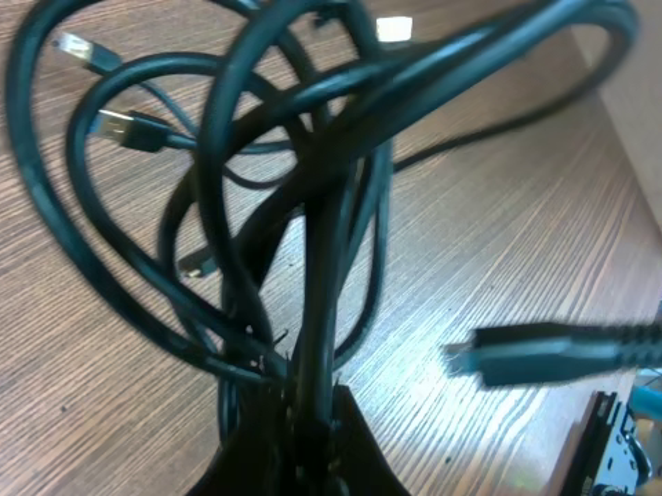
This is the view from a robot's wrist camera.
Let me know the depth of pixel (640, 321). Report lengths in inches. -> 26.1in
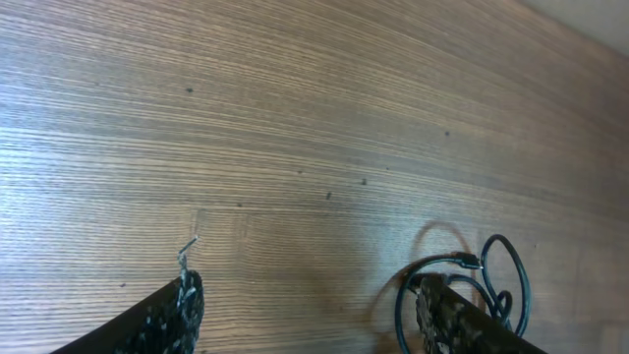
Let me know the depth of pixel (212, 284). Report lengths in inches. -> 9.1in
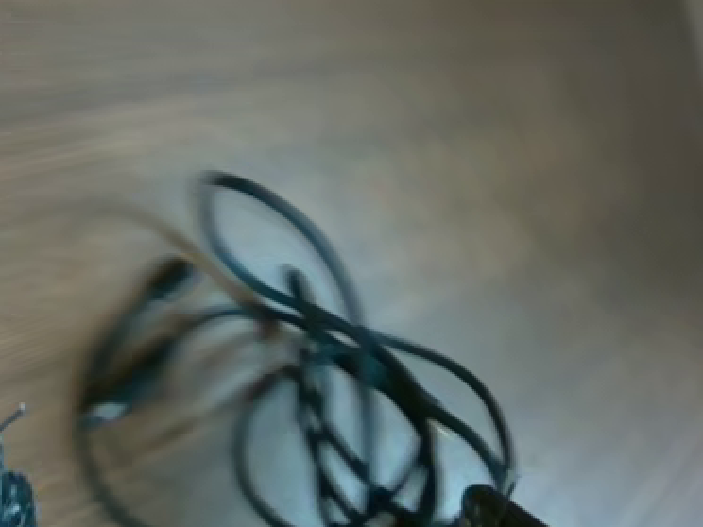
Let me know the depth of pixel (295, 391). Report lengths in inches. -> 12.3in
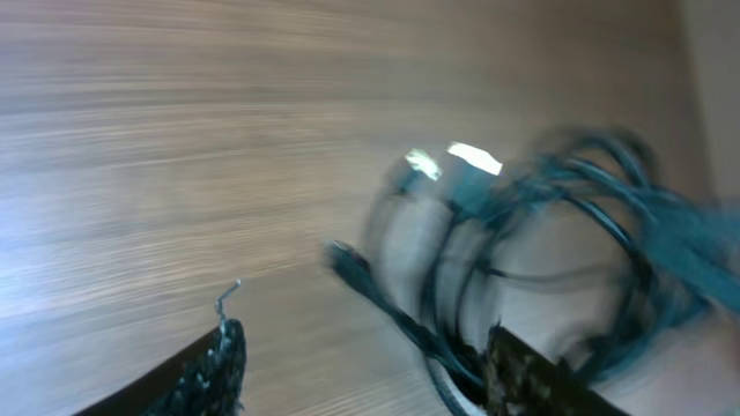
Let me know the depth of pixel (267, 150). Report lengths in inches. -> 13.2in
